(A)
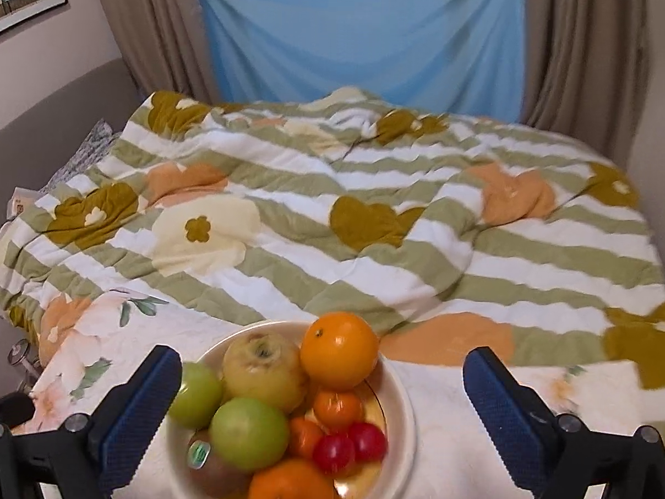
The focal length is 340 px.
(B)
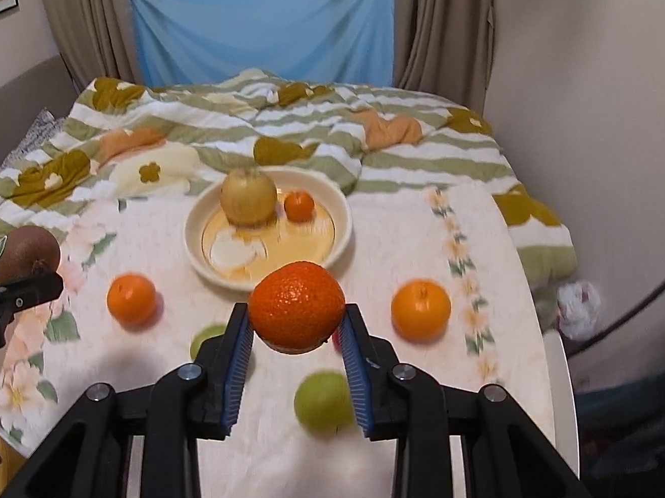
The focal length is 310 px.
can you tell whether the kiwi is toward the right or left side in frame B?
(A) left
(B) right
(A)
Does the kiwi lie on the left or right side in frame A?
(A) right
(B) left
(B)
